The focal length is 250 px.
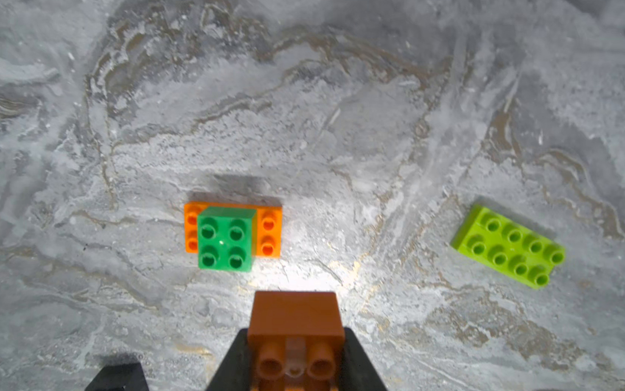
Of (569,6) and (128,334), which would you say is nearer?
(569,6)

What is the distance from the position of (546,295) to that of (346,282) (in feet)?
0.482

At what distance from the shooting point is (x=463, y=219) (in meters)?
0.181

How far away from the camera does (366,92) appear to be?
0.162m

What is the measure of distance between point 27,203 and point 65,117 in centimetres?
6.4

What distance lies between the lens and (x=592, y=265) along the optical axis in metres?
0.193

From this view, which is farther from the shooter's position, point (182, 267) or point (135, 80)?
point (182, 267)

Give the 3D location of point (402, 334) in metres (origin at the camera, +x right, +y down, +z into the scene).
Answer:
(0.067, 0.099, 0.196)

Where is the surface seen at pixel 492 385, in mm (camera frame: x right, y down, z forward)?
(142, 141, 209)

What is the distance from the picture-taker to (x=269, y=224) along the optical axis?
0.164m

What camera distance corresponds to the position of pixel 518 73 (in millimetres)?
165

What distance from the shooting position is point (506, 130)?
0.171 metres

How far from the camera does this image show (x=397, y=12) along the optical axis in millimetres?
154

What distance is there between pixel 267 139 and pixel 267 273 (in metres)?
0.088

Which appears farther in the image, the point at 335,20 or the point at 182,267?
the point at 182,267

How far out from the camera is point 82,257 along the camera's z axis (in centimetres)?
17.1

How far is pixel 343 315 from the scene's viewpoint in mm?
191

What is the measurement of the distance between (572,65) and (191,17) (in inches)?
9.22

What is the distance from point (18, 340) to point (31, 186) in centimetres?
11.8

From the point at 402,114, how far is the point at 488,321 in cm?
15.8

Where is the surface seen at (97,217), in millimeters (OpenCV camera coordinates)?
(-149, 14, 167)
